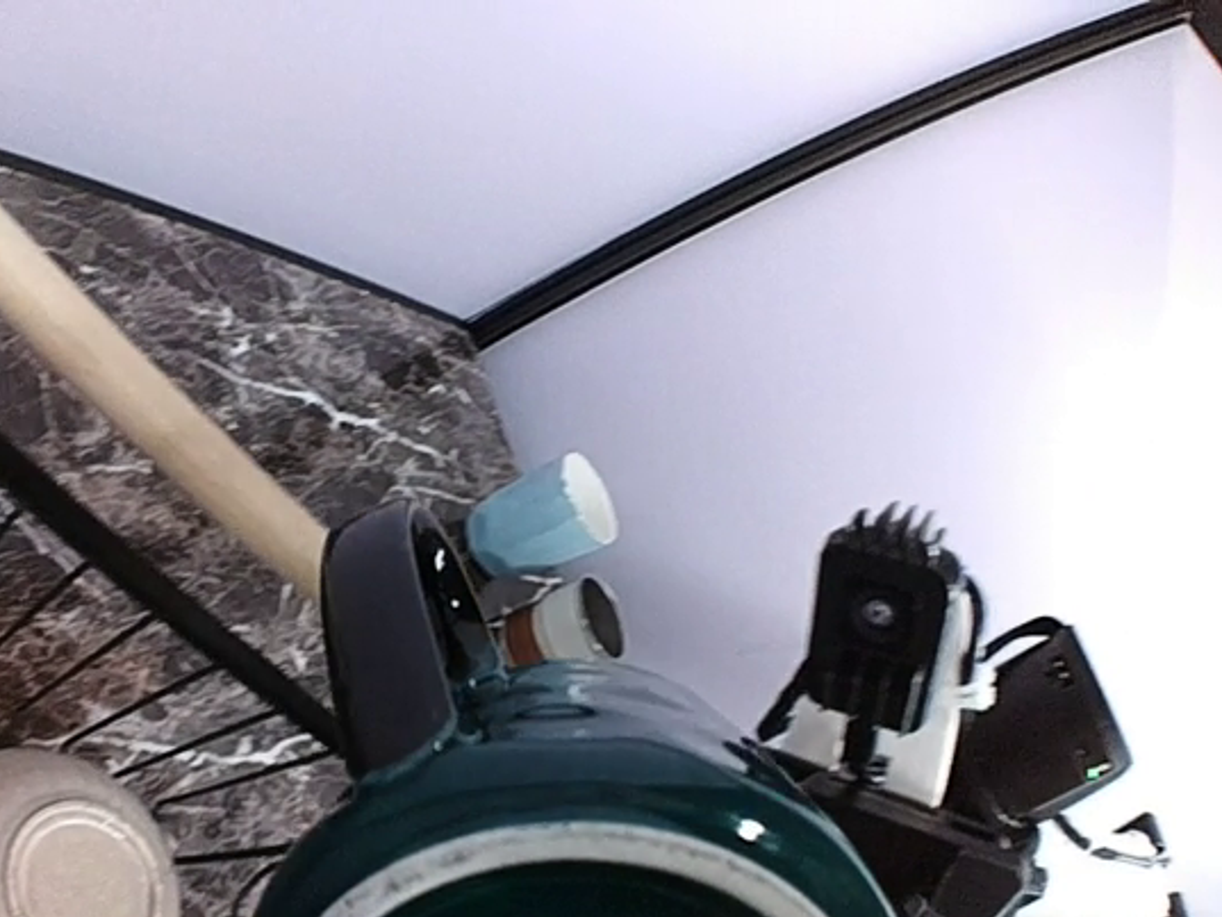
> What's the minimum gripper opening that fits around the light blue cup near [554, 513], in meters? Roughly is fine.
Somewhere near 0.08 m.
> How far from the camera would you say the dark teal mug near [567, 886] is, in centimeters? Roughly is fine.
The dark teal mug near [567, 886] sits about 7 cm away.
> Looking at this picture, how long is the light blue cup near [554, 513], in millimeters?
128 mm end to end.
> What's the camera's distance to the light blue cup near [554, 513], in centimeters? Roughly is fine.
Approximately 62 cm.
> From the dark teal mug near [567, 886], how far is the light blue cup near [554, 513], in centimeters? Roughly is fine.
Roughly 55 cm.
